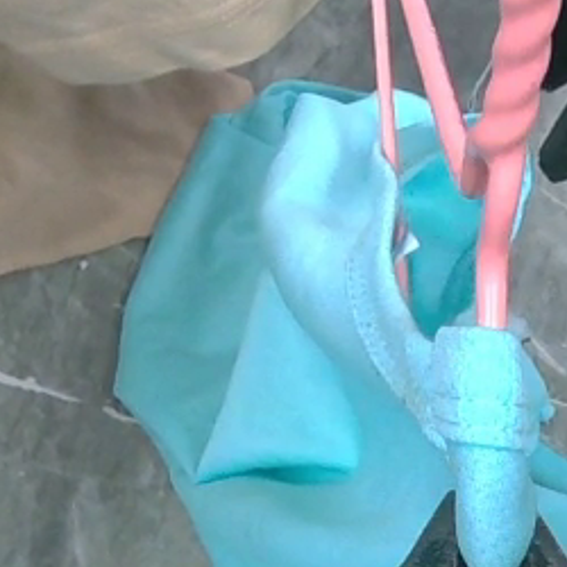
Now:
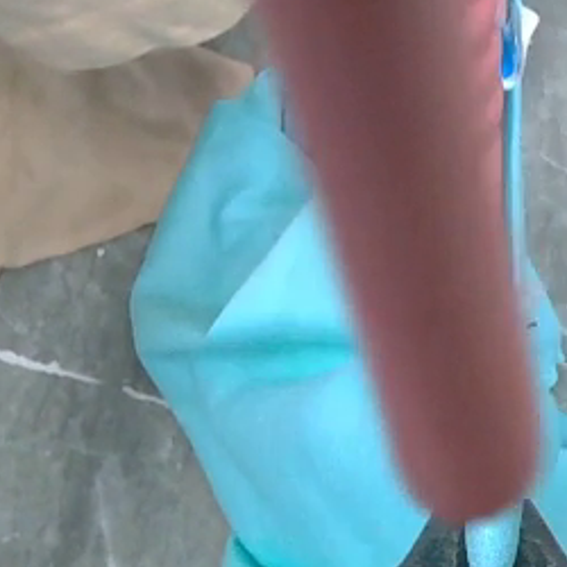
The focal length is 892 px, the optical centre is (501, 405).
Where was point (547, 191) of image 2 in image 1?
[546, 226]
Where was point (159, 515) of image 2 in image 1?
[138, 544]
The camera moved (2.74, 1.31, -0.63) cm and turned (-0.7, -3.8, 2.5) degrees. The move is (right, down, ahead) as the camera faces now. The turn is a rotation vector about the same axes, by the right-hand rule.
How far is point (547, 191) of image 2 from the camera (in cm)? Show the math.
Same point in image 1: (546, 226)
Lens distortion: small
Corrected for the turn = (546, 226) rotated by (0.7, 3.8, -2.5) degrees = (598, 211)
Disparity in x = 598 - 547 = 51 px
Pixels from centre = 598 - 501 = 97 px
Depth = (focal length * move right - pixels from centre * move ahead) / disparity = (892 * 2.74 - 97 * (-0.63)) / 51 = (2444.08 - (-61.11)) / 51 = 2505.19 / 51 = 49.1 cm
